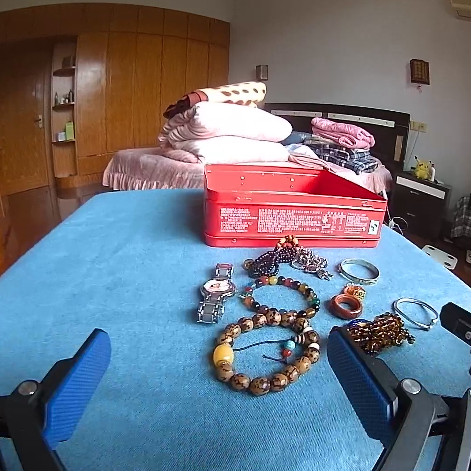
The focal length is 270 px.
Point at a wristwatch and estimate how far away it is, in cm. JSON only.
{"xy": [217, 289], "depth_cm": 22.7}
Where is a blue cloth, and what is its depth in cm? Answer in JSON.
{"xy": [166, 446], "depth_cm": 10.9}
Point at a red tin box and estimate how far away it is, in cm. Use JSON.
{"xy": [254, 205], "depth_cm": 30.2}
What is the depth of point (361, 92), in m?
2.14
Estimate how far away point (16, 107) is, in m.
2.48
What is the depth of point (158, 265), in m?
0.28
